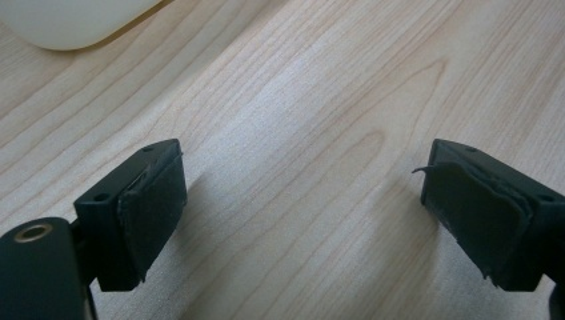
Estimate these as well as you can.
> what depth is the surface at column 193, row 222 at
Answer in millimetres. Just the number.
98
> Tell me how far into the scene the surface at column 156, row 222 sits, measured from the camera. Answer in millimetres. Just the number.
74
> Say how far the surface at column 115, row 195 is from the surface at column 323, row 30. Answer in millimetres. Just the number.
113
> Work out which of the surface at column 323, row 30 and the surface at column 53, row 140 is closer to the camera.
surface at column 53, row 140
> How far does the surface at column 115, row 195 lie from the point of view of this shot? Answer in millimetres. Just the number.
61
